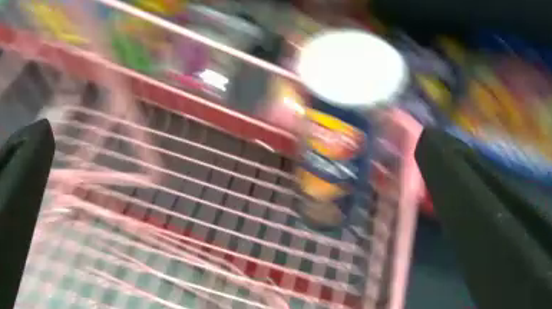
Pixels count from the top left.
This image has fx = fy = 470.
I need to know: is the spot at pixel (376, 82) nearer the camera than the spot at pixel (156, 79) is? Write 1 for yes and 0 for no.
1
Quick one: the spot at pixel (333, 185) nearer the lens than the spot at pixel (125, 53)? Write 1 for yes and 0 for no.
1
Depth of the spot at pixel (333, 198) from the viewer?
41.9 cm.
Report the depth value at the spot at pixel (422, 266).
104.1 cm.
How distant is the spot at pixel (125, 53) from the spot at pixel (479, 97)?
51.7 cm.
